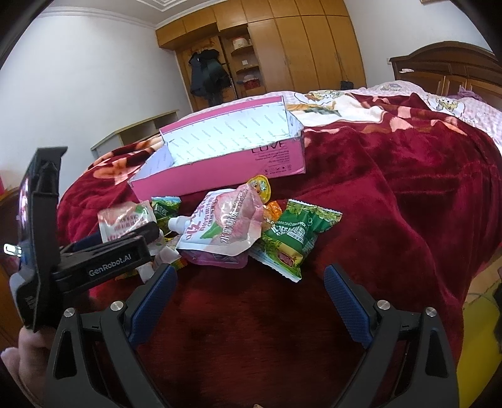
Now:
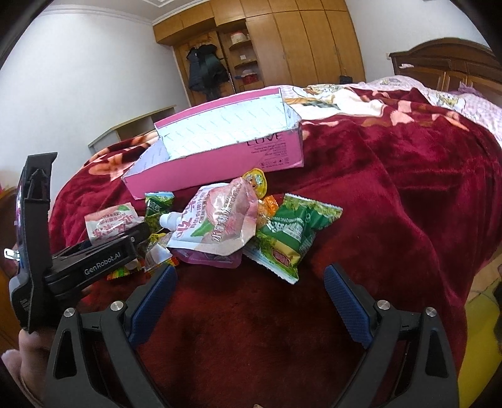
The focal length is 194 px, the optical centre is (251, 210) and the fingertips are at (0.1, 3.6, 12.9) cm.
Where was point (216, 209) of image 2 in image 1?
[224, 213]
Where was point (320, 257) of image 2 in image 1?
[321, 258]
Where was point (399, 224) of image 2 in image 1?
[396, 228]
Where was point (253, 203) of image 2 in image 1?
[259, 208]
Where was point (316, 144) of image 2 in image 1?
[317, 151]
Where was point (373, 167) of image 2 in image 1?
[372, 174]
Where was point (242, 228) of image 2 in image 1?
[249, 231]
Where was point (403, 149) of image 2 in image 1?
[401, 155]
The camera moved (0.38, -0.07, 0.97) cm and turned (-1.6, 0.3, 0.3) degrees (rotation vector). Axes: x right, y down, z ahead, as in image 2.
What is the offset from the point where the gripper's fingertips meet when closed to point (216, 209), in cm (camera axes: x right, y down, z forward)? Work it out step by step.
Same point in image 1: (224, 213)
Lens distortion: small
Corrected for the turn = (224, 213) rotated by (1.6, -0.3, -0.3) degrees = (223, 208)
Disparity in x = 223 - 216 = 7 px, too small to triangulate
Estimated depth ≈ 13.8 cm
Right of the camera = (x - centre x) × depth / focal length = (216 - 251) × 13.8 / 194 = -2.5 cm
Down from the camera = (y - centre y) × depth / focal length = (209 - 210) × 13.8 / 194 = -0.1 cm
Offset = (right, down, depth) - fingertips = (-2.5, -0.1, 13.8) - (0.1, 3.6, 12.9) = (-2.6, -3.7, 0.9) cm
Between the fingers? no
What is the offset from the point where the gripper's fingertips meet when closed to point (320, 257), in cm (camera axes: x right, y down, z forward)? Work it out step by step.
Same point in image 1: (321, 258)
Lens distortion: small
Corrected for the turn = (321, 258) rotated by (1.6, -0.3, -0.3) degrees = (320, 252)
Disparity in y = 252 - 257 = -5 px, too small to triangulate
Estimated depth ≈ 12.7 cm
Right of the camera ≈ 4.8 cm
Down from the camera ≈ 3.3 cm
Offset = (right, down, depth) - fingertips = (4.8, 3.3, 12.7) - (0.1, 3.6, 12.9) = (4.7, -0.3, -0.2) cm
Between the fingers? maybe
